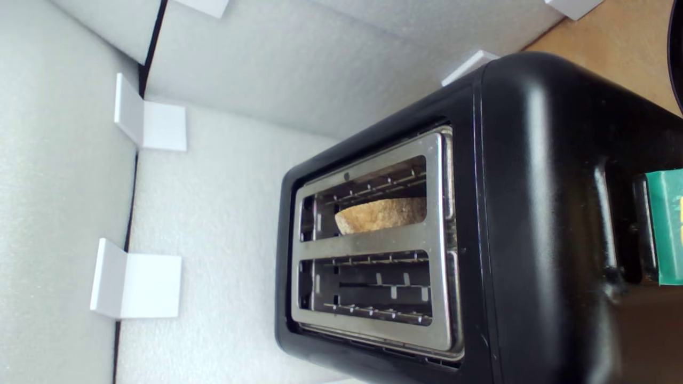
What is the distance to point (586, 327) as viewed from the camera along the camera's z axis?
24.6 centimetres

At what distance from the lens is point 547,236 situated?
26.1 centimetres

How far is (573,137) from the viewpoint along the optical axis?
0.268 m

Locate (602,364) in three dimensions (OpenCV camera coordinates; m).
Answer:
(0.166, 0.099, 0.241)

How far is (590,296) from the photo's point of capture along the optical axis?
0.249 m

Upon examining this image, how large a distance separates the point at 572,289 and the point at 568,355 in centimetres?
4.0

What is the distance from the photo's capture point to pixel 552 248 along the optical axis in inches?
10.19

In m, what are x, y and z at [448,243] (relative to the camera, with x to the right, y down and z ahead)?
(0.099, 0.035, 0.332)

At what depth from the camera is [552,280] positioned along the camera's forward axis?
25.6 cm

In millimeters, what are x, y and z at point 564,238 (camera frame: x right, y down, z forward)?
(151, 23, 257)

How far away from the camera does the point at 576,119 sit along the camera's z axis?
270 mm

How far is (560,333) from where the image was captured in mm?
249

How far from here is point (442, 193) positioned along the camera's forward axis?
34.0 cm
